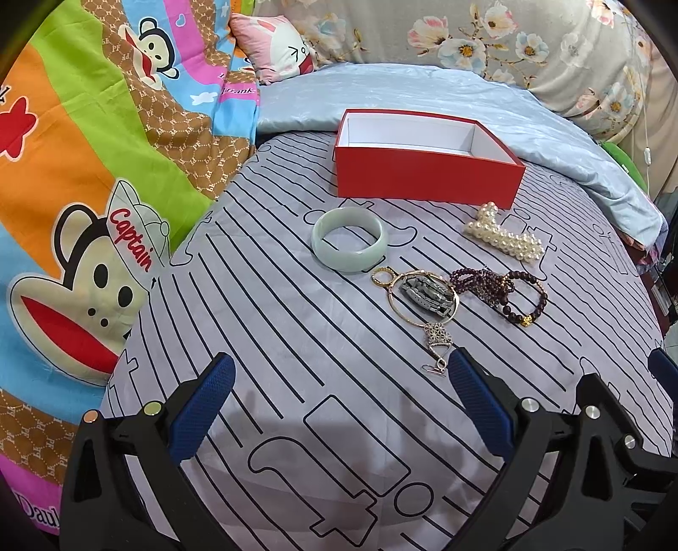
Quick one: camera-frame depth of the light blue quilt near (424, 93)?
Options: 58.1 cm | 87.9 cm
58.1 cm
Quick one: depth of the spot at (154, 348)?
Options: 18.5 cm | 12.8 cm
18.5 cm
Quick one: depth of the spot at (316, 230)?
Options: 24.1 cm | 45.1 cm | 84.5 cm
24.1 cm
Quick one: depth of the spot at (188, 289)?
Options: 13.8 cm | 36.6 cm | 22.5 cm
22.5 cm
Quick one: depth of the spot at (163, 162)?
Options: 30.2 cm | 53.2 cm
30.2 cm
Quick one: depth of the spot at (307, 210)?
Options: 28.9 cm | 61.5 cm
28.9 cm
